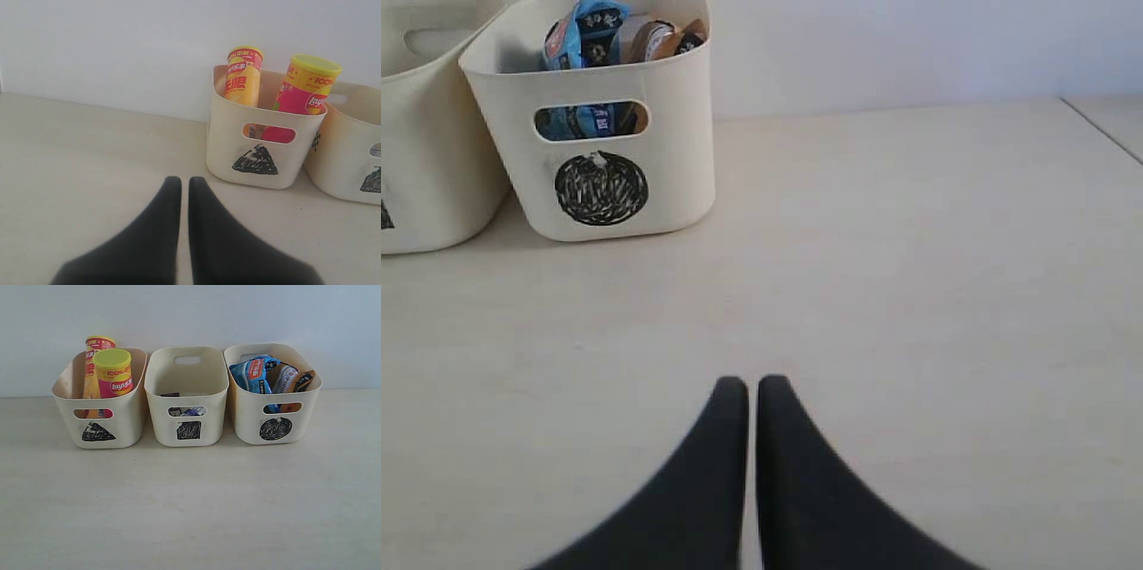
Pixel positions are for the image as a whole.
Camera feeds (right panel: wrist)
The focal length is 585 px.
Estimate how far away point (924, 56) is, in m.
0.64
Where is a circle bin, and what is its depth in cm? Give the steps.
Pixel: (686, 142)
Endpoints: (485, 121), (711, 118)
Size in pixels = √((711 - 485)² + (121 - 118)²) = 226 px
Physical size ≈ 16.1 cm
Distance = focal length · physical size / size in pixels = 585 · 16.1 / 226 = 41.7 cm
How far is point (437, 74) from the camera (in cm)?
41.8
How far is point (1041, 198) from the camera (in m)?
0.50
